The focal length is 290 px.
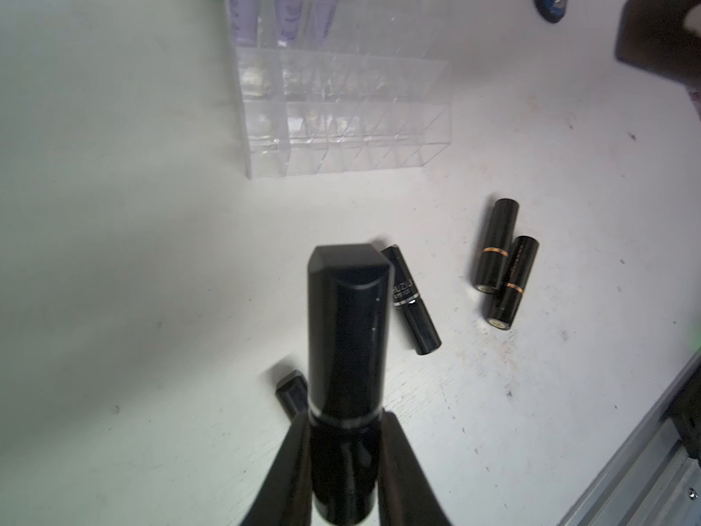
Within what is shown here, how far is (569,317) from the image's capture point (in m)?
0.28

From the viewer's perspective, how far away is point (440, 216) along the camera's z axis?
250 mm

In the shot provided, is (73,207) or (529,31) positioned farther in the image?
(529,31)

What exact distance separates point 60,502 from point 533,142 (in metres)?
0.43

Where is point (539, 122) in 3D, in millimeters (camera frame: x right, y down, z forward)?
(198, -137, 309)

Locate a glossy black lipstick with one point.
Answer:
(342, 328)

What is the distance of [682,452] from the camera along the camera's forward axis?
0.997ft

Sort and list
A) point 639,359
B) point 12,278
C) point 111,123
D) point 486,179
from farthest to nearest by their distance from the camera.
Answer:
point 639,359
point 486,179
point 111,123
point 12,278

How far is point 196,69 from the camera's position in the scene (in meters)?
0.20

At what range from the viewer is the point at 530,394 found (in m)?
0.25

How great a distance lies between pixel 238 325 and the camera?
0.611ft

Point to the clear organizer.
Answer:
(342,114)

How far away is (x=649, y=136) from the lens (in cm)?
37.3

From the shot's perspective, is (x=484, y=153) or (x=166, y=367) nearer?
(x=166, y=367)

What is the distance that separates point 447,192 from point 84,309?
263 mm

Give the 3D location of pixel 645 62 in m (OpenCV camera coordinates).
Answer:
(0.081, -0.052, 0.081)

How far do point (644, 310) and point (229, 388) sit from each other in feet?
1.36

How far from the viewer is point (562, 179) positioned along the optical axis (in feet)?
1.01

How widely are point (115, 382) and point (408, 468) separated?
0.17 m
